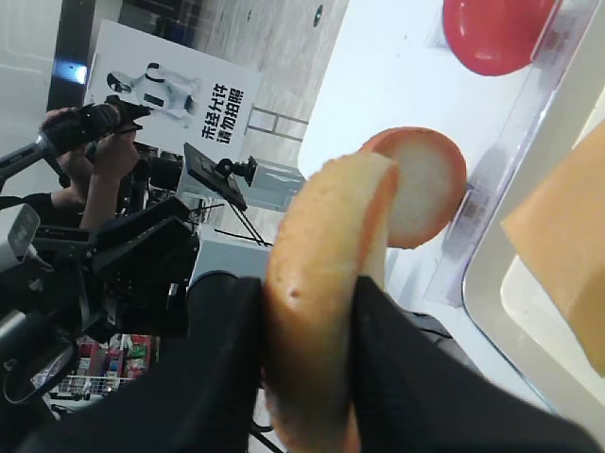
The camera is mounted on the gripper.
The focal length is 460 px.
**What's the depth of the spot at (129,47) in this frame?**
9.4 feet

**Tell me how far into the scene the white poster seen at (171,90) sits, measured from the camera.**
9.9 feet

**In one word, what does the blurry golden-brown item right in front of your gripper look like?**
Bread

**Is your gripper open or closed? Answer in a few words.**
Closed around an item

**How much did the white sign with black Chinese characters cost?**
I can't tell the sign's price from this photo.

